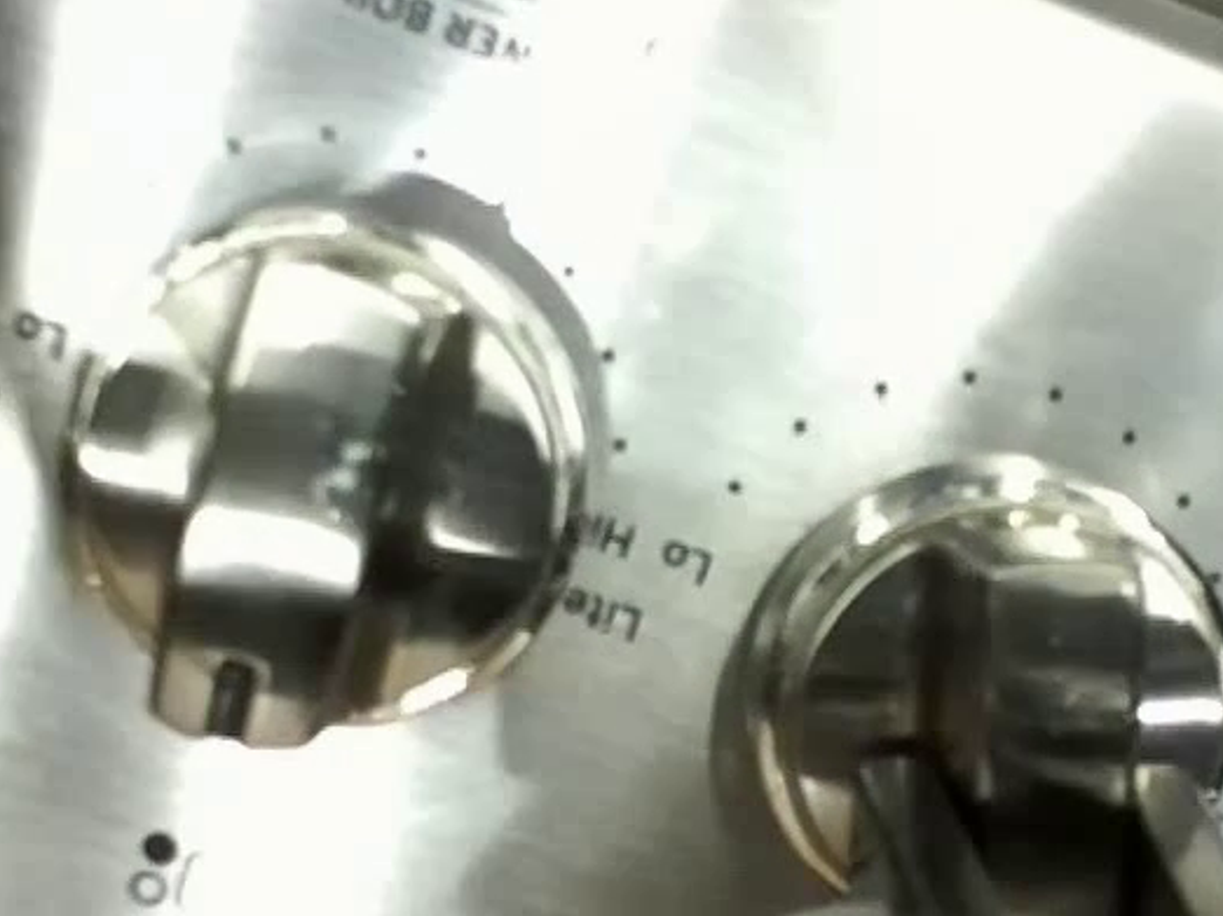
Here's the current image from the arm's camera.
Operator: Is the knob at <326, 446>'s width under 1.4 in?
Options: No | Yes
Robot: No
